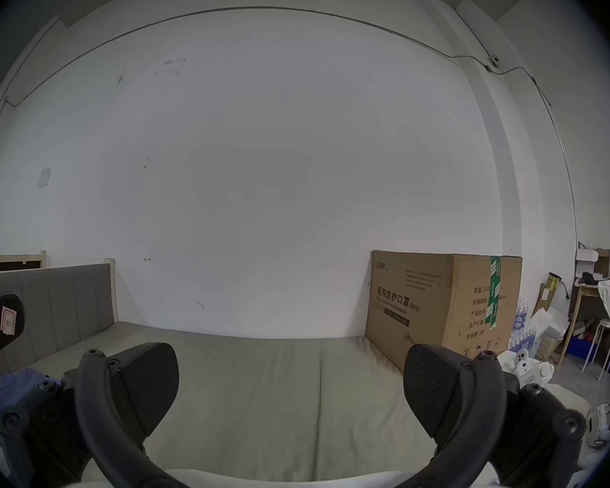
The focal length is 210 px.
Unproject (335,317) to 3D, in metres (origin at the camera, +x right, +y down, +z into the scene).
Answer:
(0.165, 0.393, 1.089)

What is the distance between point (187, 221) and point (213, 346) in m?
0.644

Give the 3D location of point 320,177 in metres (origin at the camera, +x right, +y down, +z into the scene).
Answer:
(0.087, -0.355, 1.088)

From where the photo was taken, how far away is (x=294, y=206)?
1067 mm

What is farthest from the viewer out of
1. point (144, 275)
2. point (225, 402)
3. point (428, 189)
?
point (428, 189)

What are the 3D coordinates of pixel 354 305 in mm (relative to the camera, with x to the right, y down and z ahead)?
(271, 337, 1106)

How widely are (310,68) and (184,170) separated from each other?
104.6 cm

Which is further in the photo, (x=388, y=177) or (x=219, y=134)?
(x=388, y=177)

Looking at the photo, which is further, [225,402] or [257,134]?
[257,134]

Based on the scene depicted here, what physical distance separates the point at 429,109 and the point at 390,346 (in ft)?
5.284

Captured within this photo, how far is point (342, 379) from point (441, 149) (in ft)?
4.980

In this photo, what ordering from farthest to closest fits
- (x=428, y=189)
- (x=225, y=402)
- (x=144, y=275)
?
(x=428, y=189) → (x=144, y=275) → (x=225, y=402)

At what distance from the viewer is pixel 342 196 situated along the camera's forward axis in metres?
1.103

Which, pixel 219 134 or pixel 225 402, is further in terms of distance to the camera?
pixel 219 134

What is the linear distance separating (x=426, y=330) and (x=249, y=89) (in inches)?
59.91

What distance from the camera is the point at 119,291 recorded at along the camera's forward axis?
906mm

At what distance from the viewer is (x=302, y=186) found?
107.4cm

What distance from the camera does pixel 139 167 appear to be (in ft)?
3.088

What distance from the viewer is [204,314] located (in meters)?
0.989

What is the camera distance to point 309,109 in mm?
1088

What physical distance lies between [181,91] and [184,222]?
909mm

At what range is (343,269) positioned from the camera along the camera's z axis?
1099 mm

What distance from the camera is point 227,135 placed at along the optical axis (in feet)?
3.355
